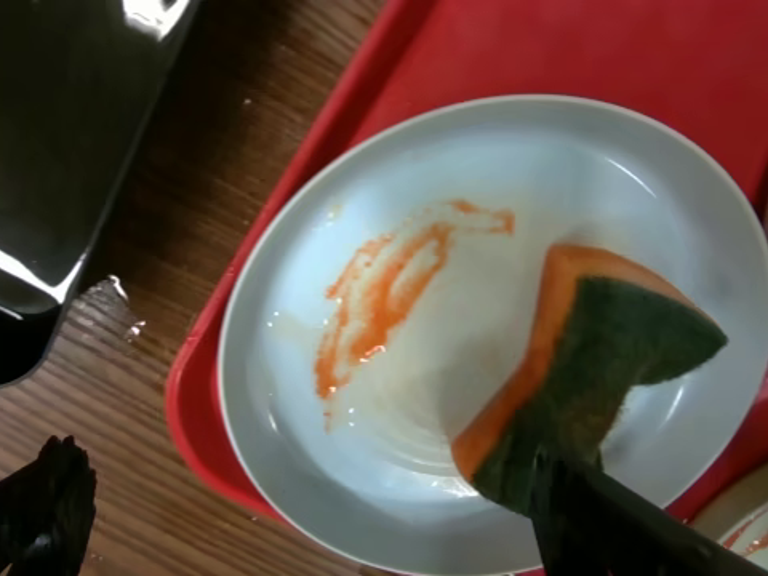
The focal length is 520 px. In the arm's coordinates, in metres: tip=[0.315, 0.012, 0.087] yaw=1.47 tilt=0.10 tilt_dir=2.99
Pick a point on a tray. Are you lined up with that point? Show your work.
Tray: pixel (706, 63)
Spot straight below the gripper: (307, 292)
Error right in the picture ≈ 0.121 m
Error up in the picture ≈ 0.077 m
Picture right, in the arm's axes = (cos(yaw), sin(yaw)) = (cos(1.47), sin(1.47)) = (0.101, 0.995)
Picture up, in the arm's axes = (-sin(yaw), cos(yaw)) = (-0.995, 0.101)
Move = error right * picture right + error up * picture up = 0.121 * (0.101, 0.995) + 0.077 * (-0.995, 0.101) = (-0.064, 0.128) m
Goal = tip + move = (0.315, 0.012) + (-0.064, 0.128) = (0.251, 0.140) m
Length of the move = sqrt((-0.064)^2 + 0.128^2) = 0.143 m
Lined up (within 0.02 m)? 0.143 >= 0.02, so no
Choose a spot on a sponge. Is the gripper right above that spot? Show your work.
Sponge: pixel (621, 335)
Spot straight below the gripper: (307, 292)
Error right in the picture ≈ 0.094 m
Error up in the picture ≈ -0.001 m
Picture right, in the arm's axes = (cos(yaw), sin(yaw)) = (cos(1.47), sin(1.47)) = (0.101, 0.995)
Picture up, in the arm's axes = (-sin(yaw), cos(yaw)) = (-0.995, 0.101)
Move = error right * picture right + error up * picture up = 0.094 * (0.101, 0.995) + (-0.001) * (-0.995, 0.101) = (0.010, 0.093) m
Goal = tip + move = (0.315, 0.012) + (0.010, 0.093) = (0.325, 0.105) m
Length of the move = sqrt(0.010^2 + 0.093^2) = 0.094 m
Lined up (within 0.02 m)? 0.094 >= 0.02, so no
